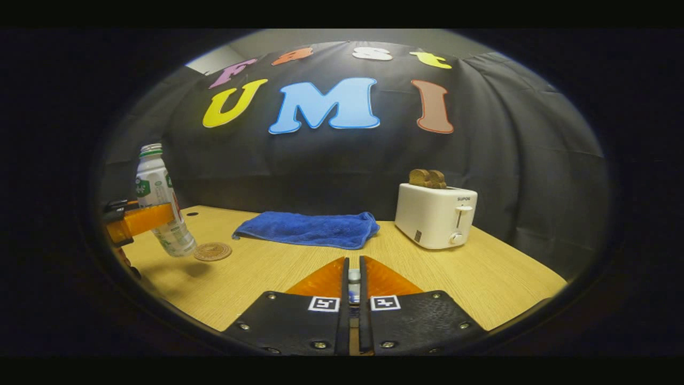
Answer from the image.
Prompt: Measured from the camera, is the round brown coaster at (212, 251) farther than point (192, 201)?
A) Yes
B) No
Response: B)

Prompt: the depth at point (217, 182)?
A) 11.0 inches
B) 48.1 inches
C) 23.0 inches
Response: C)

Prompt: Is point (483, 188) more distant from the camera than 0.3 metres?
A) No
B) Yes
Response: B)

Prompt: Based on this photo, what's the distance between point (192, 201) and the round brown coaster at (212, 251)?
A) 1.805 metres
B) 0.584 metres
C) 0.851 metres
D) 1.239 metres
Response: B)

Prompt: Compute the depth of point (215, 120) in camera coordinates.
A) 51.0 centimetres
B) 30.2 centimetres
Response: A)

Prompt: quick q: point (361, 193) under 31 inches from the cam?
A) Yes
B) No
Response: A)

